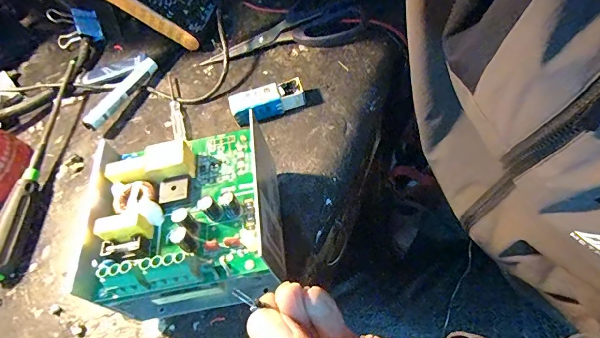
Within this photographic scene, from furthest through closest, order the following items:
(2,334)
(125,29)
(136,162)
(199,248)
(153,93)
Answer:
(125,29), (153,93), (2,334), (136,162), (199,248)

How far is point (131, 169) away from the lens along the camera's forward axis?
249 millimetres

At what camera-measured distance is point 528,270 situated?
343 millimetres

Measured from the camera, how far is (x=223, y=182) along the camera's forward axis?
25.3 cm

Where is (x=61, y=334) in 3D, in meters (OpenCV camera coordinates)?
(-0.175, 0.122, 0.282)

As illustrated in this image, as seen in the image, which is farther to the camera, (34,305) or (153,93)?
(153,93)

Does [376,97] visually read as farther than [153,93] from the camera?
No

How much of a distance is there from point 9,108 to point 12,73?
91mm

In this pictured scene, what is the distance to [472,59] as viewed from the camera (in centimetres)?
20.9

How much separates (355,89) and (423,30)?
10.1 cm

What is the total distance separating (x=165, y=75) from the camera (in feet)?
1.364

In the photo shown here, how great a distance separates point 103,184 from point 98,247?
4.3 cm

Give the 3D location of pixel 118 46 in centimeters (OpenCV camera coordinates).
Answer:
(-21.6, -14.6, 45.6)

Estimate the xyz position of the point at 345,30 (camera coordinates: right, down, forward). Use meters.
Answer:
(0.048, -0.145, 0.392)

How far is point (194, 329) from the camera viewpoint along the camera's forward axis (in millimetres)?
267

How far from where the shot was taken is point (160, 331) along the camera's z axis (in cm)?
27.1

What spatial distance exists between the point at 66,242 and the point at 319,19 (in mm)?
320

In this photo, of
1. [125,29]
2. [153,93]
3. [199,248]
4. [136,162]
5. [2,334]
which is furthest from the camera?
[125,29]

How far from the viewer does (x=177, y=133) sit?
35.8cm

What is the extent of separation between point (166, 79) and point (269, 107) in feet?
0.454

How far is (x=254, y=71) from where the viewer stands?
1.296 feet

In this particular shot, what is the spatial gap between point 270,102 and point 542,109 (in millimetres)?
220

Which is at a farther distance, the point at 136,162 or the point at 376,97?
the point at 376,97
